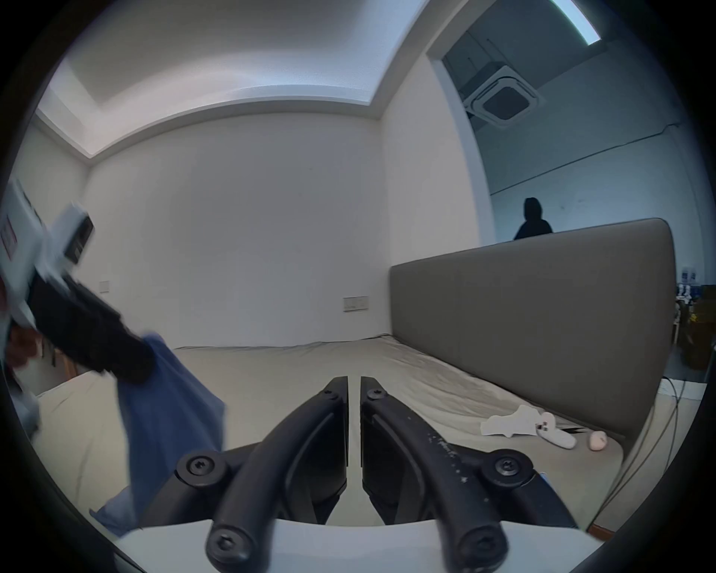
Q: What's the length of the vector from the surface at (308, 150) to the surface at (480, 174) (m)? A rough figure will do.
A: 1.23 m
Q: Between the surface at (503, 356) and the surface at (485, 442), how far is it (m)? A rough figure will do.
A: 0.31 m
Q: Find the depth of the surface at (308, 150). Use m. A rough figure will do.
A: 1.37 m
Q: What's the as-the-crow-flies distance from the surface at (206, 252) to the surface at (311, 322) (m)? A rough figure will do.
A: 0.89 m
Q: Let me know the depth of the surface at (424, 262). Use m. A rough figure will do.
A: 1.03 m
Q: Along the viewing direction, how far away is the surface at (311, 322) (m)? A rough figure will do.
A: 1.40 m
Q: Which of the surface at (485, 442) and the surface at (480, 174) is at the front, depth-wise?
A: the surface at (485, 442)
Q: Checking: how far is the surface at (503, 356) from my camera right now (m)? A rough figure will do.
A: 0.56 m
